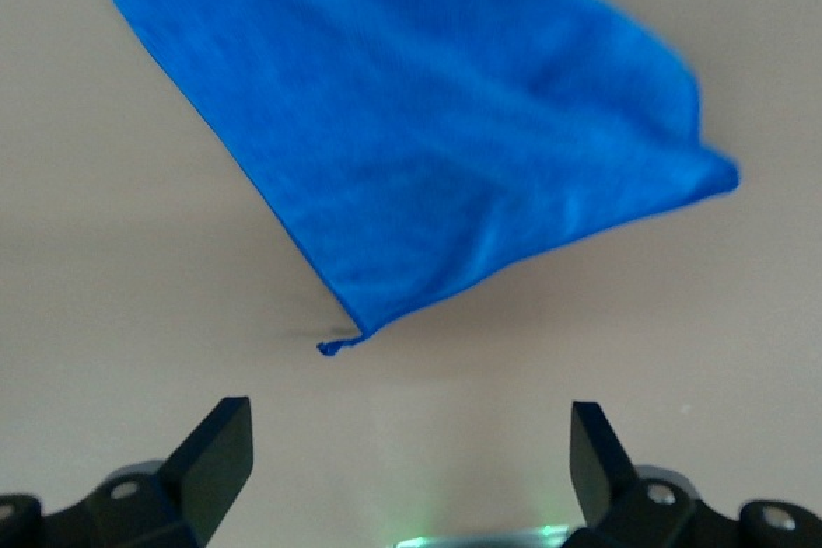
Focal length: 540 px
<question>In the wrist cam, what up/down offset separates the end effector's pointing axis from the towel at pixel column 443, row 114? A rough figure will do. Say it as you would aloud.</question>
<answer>One hundred millimetres up</answer>
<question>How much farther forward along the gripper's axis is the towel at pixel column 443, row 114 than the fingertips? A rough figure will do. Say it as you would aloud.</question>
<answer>One hundred seventy-seven millimetres</answer>
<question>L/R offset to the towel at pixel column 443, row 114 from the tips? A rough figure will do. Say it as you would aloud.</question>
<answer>Seven millimetres to the right</answer>
